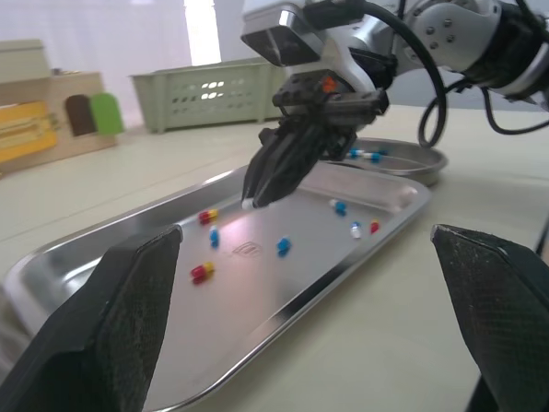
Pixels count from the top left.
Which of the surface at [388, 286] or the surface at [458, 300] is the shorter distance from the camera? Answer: the surface at [458, 300]
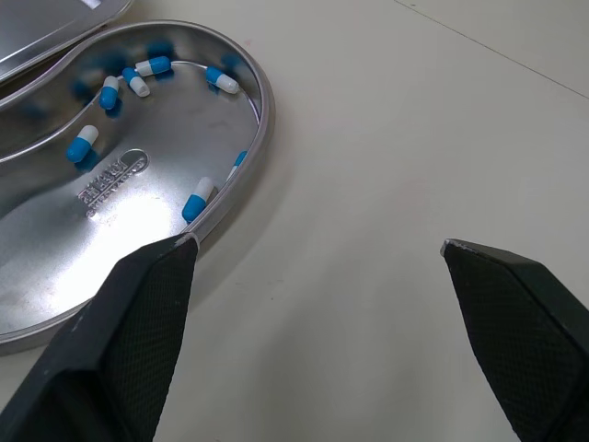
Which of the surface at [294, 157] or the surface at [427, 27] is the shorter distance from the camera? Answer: the surface at [294, 157]
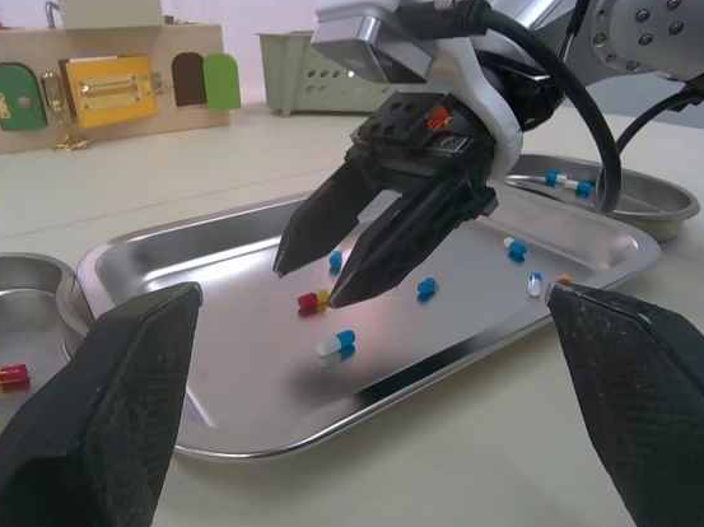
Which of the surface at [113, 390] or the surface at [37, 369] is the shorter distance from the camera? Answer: the surface at [113, 390]
